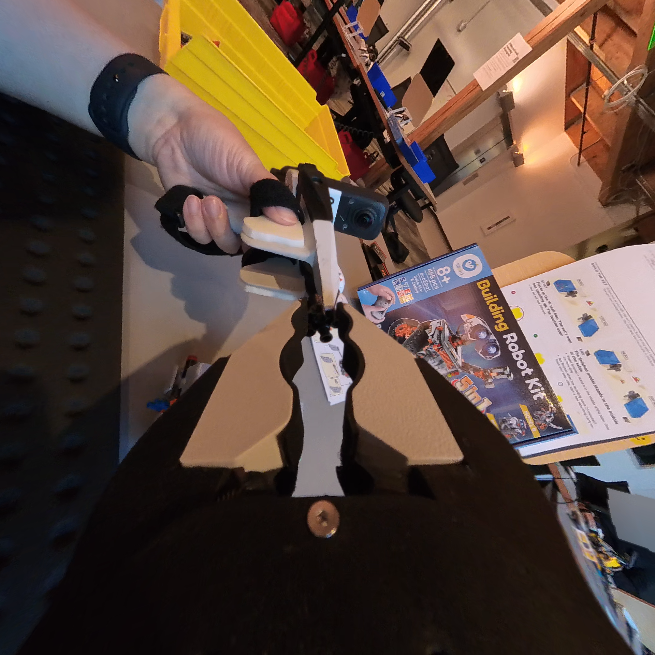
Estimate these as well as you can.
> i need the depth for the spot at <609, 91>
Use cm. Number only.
334.1
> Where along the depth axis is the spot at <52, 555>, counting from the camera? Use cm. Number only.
14.0
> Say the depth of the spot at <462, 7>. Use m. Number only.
4.609
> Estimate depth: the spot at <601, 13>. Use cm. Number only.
357.6
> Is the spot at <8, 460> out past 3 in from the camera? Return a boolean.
true
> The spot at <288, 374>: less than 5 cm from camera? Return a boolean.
false
